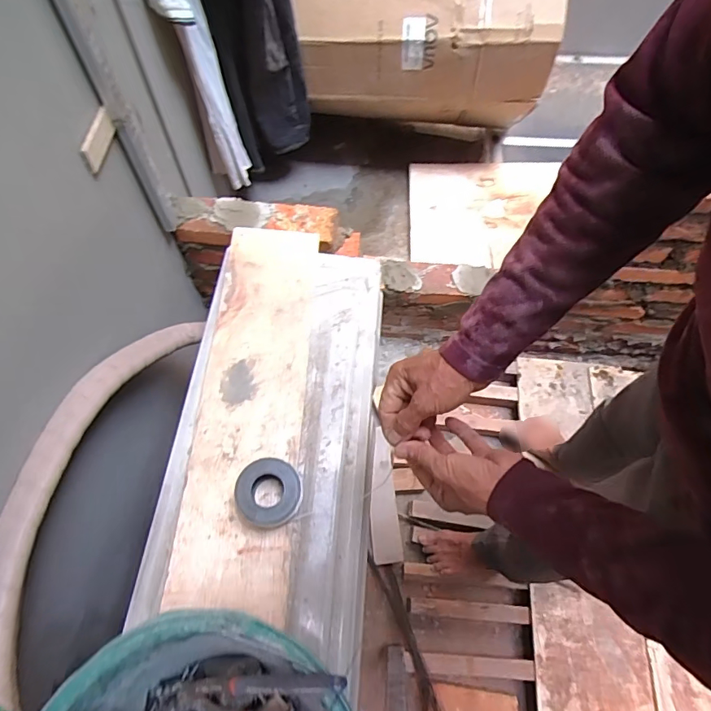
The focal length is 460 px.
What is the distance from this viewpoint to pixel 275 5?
1.009 m

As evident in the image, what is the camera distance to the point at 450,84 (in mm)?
1186

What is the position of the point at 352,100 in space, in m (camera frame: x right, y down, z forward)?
(-0.008, -0.693, 1.247)

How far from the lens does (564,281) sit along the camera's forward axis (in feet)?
1.224

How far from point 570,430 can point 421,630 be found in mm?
611

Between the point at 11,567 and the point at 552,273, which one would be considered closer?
the point at 552,273

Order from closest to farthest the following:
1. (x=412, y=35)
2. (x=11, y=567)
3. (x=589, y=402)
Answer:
1. (x=11, y=567)
2. (x=412, y=35)
3. (x=589, y=402)

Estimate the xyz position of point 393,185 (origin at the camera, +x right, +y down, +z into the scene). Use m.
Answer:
(0.122, -0.547, 1.481)

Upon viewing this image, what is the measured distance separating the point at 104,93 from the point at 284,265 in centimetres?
36.2

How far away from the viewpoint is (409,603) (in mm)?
1036

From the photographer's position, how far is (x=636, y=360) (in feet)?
4.341

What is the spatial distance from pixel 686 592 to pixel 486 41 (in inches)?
47.83

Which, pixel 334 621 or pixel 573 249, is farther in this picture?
pixel 334 621

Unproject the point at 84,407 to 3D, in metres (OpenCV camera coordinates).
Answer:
(-0.402, 0.077, 0.680)

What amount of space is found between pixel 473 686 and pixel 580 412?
69.8cm

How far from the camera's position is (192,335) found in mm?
947

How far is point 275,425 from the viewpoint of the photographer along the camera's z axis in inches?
26.53

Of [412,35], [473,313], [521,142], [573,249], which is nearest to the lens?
[573,249]

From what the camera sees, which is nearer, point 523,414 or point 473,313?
point 473,313

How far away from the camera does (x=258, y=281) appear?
2.511ft

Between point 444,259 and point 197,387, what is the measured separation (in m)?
0.898

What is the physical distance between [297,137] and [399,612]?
1.257m

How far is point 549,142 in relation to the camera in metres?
1.568
